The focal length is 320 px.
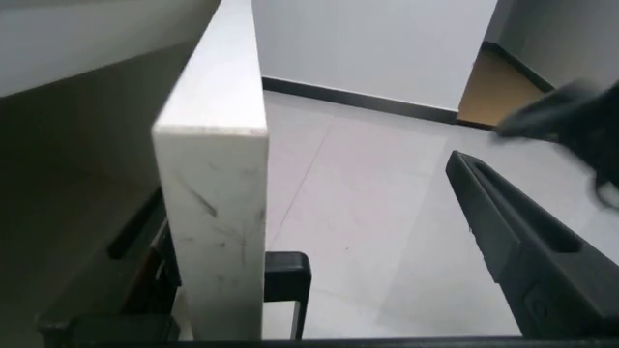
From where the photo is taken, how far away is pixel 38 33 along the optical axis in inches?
8.16

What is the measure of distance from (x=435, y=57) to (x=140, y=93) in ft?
4.956

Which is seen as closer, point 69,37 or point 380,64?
point 69,37

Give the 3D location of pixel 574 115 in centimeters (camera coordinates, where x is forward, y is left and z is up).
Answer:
(17.4, -14.9, 3.5)

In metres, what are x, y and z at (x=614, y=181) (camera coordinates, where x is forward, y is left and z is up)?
(0.167, -0.164, -0.002)

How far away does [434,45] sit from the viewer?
1543mm

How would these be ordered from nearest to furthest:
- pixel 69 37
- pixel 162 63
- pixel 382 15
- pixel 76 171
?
pixel 69 37
pixel 162 63
pixel 76 171
pixel 382 15

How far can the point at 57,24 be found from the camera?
0.712ft

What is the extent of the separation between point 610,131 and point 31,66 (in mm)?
355

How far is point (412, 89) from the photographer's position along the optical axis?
1.683 m

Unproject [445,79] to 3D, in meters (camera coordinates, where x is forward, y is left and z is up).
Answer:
(1.621, -0.711, 0.507)

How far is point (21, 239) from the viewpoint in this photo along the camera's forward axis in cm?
44.5

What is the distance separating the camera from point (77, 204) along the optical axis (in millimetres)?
511

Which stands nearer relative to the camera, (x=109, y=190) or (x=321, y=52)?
(x=109, y=190)

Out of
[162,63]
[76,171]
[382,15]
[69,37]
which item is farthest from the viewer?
[382,15]

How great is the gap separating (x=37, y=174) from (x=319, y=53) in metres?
1.412

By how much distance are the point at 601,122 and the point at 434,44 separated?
5.197 ft

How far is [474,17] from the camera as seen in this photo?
4.756 ft

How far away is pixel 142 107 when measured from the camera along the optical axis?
45.2 cm

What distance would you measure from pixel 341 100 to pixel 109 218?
58.10 inches

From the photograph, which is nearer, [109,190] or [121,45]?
[121,45]

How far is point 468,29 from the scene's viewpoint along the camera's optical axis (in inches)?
58.17

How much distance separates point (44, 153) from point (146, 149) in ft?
0.654
